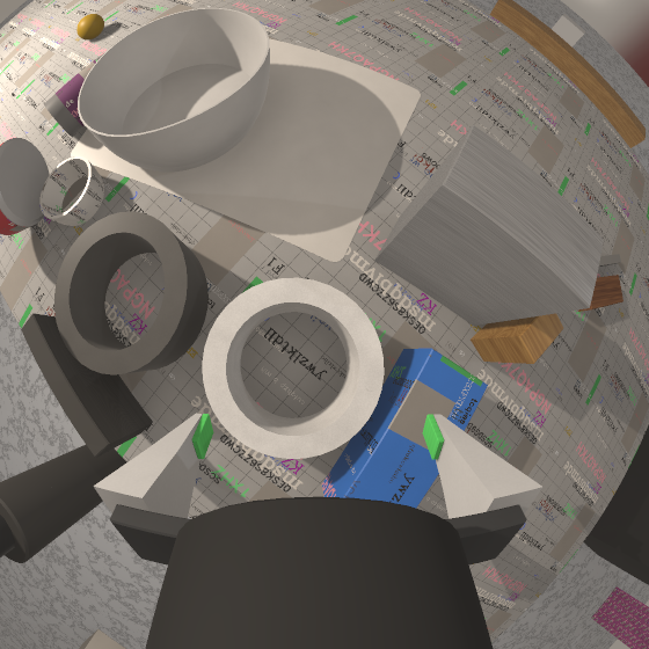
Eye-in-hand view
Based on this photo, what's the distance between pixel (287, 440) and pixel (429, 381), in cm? 8.8
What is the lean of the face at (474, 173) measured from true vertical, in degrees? 90
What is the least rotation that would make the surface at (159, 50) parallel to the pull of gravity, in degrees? 8
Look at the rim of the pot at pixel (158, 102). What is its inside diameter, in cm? 15.2
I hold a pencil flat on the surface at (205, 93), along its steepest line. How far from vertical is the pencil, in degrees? 90
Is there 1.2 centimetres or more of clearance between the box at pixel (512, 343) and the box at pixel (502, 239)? nope
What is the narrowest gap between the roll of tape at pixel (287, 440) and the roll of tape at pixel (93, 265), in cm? 2.0
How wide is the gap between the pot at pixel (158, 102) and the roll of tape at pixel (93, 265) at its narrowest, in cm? 4.5
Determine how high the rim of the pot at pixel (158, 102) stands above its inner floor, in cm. 6.5
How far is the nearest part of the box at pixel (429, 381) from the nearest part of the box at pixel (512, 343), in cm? 3.2
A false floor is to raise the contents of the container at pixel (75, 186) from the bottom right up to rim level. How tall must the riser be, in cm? 2.7
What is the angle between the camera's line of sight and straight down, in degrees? 7
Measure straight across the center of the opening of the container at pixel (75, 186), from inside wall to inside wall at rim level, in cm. 5.4
